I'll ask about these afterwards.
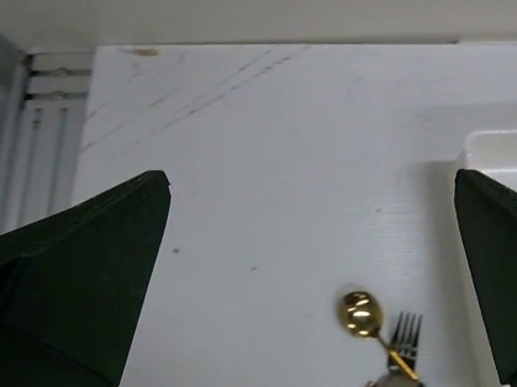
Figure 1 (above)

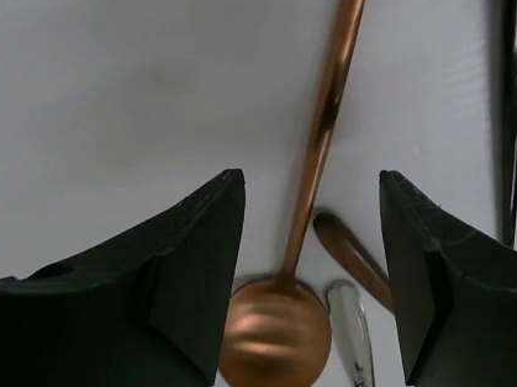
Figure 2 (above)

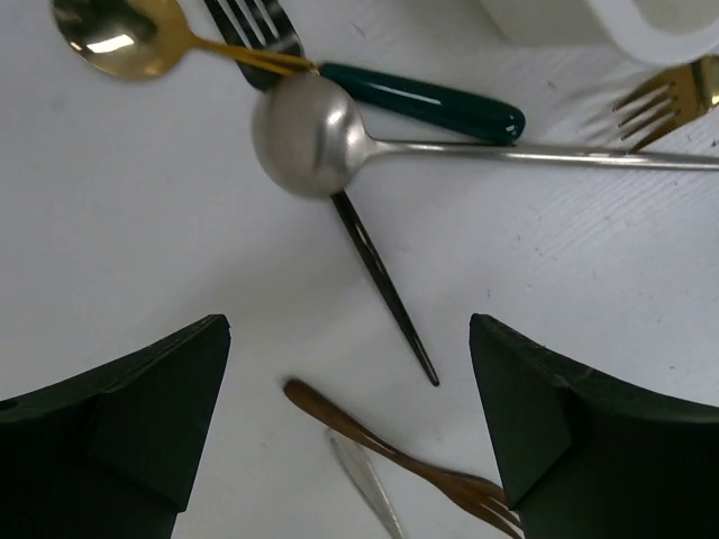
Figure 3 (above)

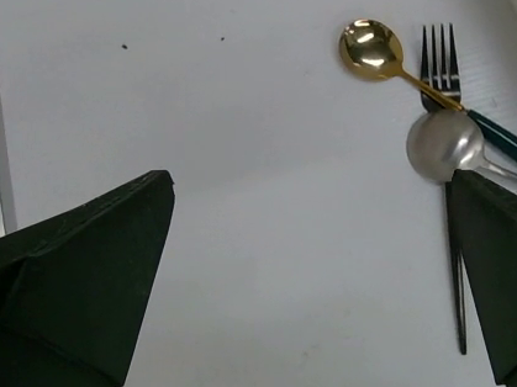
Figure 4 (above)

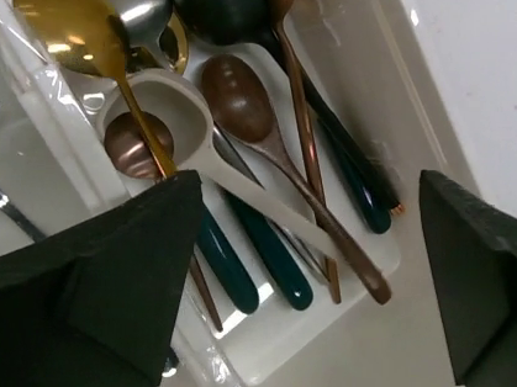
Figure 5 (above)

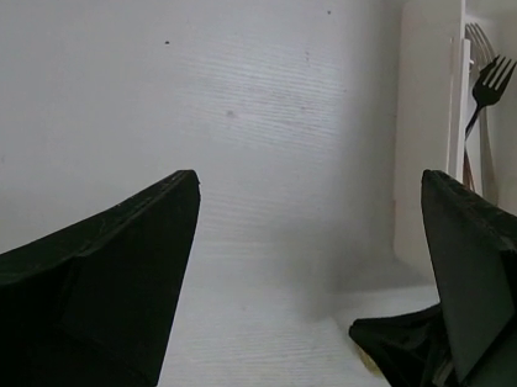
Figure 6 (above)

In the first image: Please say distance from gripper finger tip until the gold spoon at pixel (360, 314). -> 34.9 centimetres
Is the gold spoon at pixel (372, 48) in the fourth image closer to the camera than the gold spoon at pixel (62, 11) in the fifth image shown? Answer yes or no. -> no
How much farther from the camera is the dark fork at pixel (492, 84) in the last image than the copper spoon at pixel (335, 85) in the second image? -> 29.6 centimetres
